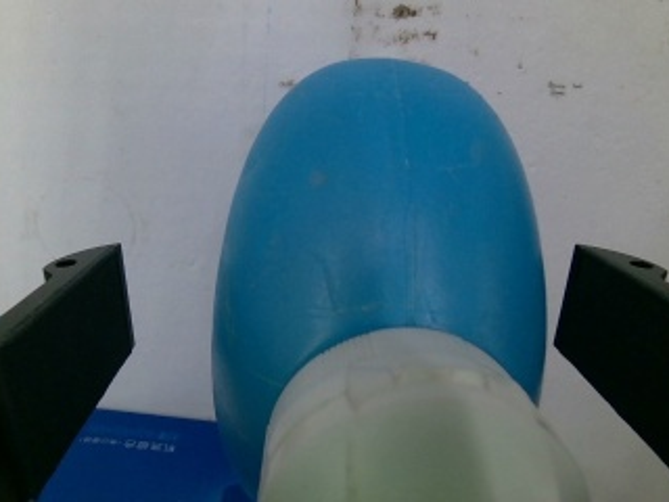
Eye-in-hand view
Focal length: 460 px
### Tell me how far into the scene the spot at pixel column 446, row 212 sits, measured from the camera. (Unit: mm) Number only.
61

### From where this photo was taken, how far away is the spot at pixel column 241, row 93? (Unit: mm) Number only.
206

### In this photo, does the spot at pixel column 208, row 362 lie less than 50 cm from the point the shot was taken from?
yes

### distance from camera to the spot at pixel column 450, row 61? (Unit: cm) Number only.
21.0

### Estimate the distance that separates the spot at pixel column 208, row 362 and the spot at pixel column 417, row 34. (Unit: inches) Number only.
7.6

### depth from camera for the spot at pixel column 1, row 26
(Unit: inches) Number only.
7.5

